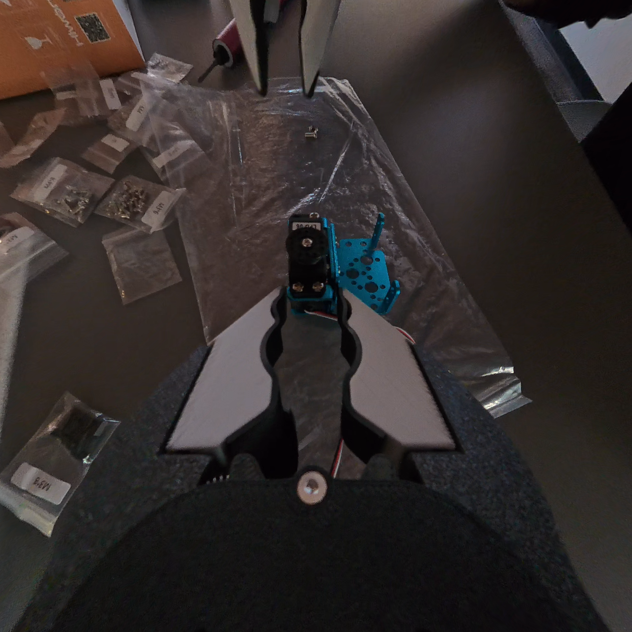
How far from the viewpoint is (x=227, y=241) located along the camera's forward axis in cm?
19.1

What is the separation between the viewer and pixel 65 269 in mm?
182

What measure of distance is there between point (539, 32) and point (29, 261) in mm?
2463

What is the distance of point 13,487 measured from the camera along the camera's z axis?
0.463 ft

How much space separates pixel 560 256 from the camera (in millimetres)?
192

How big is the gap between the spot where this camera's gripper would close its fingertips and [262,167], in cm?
12.6

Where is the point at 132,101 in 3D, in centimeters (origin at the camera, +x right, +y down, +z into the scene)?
(-15.4, -18.0, 22.2)

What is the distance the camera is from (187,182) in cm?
20.4

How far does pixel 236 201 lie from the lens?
200 millimetres

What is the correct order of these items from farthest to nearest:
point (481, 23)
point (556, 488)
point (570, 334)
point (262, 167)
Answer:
point (481, 23)
point (262, 167)
point (570, 334)
point (556, 488)

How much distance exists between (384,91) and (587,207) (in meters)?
0.19

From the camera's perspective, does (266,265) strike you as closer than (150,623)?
No

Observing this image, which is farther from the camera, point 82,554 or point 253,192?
point 253,192

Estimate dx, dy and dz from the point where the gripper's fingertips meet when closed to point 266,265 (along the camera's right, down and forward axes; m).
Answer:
(-0.035, -0.021, 0.033)

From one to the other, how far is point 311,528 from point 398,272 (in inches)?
6.53

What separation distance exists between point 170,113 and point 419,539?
0.966 feet

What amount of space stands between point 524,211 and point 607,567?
22.1cm

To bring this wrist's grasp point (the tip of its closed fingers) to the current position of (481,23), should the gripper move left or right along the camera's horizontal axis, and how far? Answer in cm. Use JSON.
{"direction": "right", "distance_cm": 16.7}

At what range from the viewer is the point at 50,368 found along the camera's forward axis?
162 mm

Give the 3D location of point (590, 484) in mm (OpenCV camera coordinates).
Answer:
(155, 95, 150)

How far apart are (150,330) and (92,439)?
6.7cm

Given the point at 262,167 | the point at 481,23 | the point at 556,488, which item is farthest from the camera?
the point at 481,23

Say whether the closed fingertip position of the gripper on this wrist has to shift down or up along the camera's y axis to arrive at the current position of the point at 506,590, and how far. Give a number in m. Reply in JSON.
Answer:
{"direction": "down", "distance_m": 0.056}

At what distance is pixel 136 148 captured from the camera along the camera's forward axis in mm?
214

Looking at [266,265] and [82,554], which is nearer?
[82,554]

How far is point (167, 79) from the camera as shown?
0.763 ft

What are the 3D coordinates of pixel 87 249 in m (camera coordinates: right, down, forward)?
(-0.161, -0.047, 0.187)
